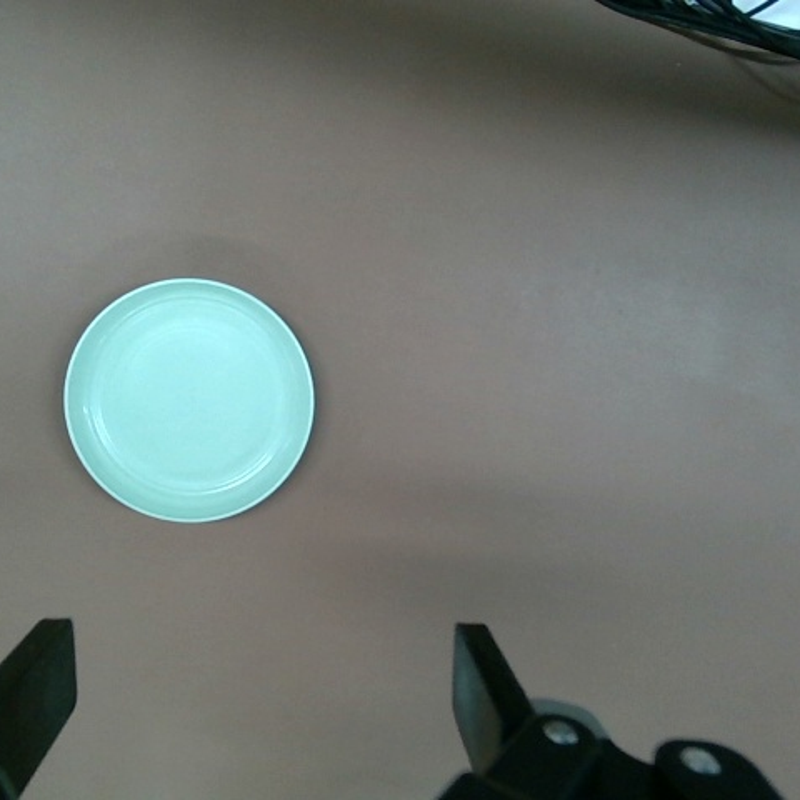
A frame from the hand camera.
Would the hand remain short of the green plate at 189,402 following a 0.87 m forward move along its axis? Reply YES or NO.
NO.
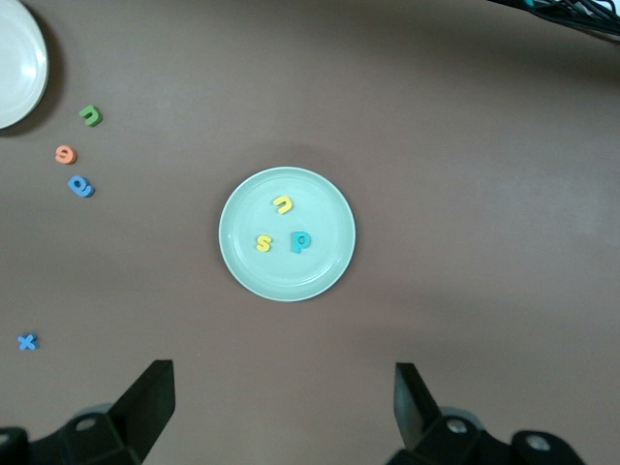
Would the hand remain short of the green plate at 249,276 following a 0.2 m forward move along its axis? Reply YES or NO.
YES.
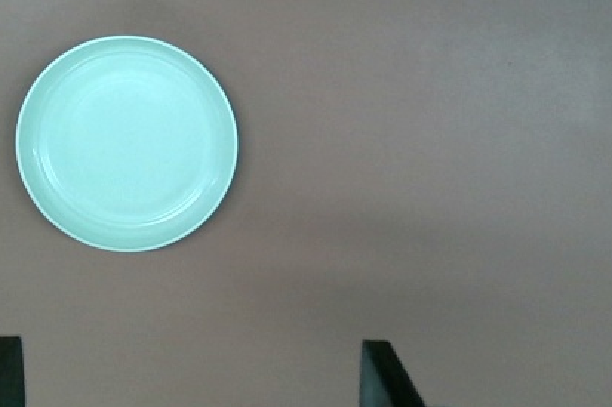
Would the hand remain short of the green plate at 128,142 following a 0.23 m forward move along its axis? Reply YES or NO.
YES.
